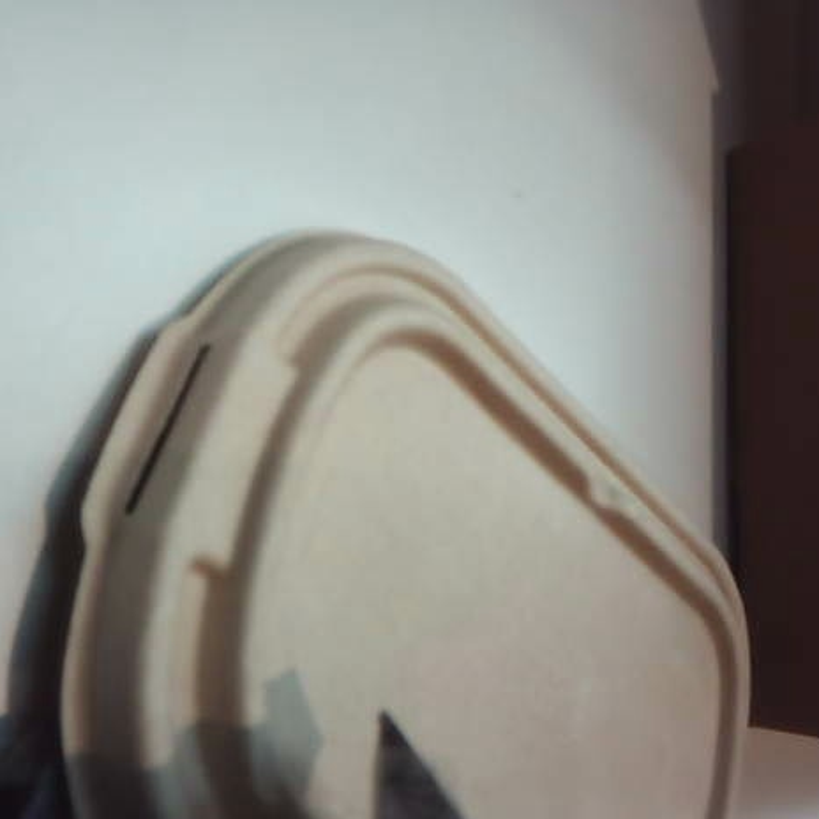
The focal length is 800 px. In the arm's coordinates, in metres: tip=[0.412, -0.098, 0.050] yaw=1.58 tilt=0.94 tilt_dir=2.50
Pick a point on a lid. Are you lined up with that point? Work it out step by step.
Lid: at (353, 512)
Spot straight below the gripper: (197, 740)
Offset right in the picture ≈ 0.031 m
Offset up in the picture ≈ 0.031 m
Picture right, in the arm's axes = (cos(yaw), sin(yaw)) = (cos(1.58), sin(1.58)) = (-0.009, 1.000)
Picture up, in the arm's axes = (-sin(yaw), cos(yaw)) = (-1.000, -0.009)
Move = offset right × picture right + offset up × picture up = 0.031 × (-0.009, 1.000) + 0.031 × (-1.000, -0.009) = (-0.031, 0.031) m
Goal = tip + move = (0.412, -0.098) + (-0.031, 0.031) = (0.381, -0.067) m
Length of the move = √((-0.031)² + 0.031²) = 0.044 m
Lined up (within 0.02 m)? 0.044 ≥ 0.02, so no
